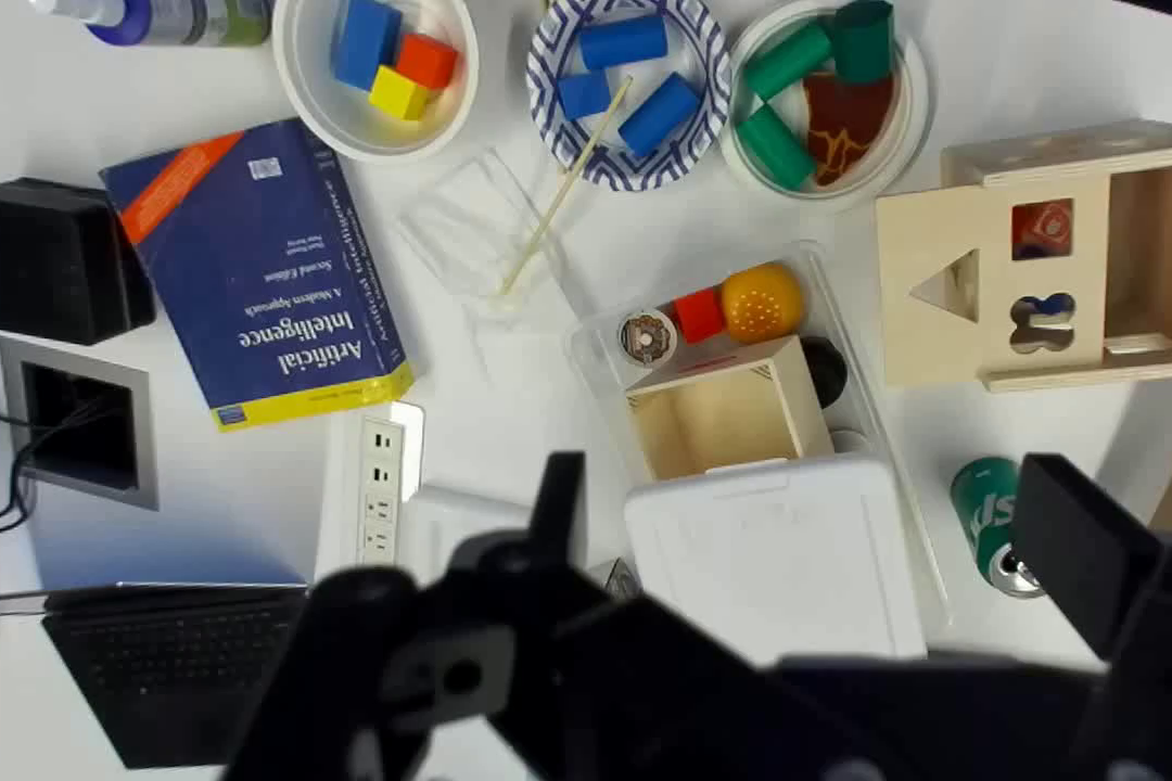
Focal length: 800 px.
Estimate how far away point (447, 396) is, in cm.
73.5
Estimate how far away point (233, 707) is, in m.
0.860
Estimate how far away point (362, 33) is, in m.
0.581
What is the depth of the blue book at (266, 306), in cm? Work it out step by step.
True size: about 23.3 cm
Endpoints: (210, 140), (304, 415)
Size in pixels = sqrt((304 - 210)^2 + (415 - 140)^2) = 291 px
Distance = focal length * true size / size in pixels = 800 * 23.3 / 291 = 64.1 cm
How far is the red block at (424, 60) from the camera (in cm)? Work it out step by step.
True size: about 4.0 cm
Endpoints: (400, 51), (452, 72)
Size in pixels = sqrt((452 - 400)^2 + (72 - 51)^2) = 56 px
Distance = focal length * true size / size in pixels = 800 * 4.0 / 56 = 57.1 cm
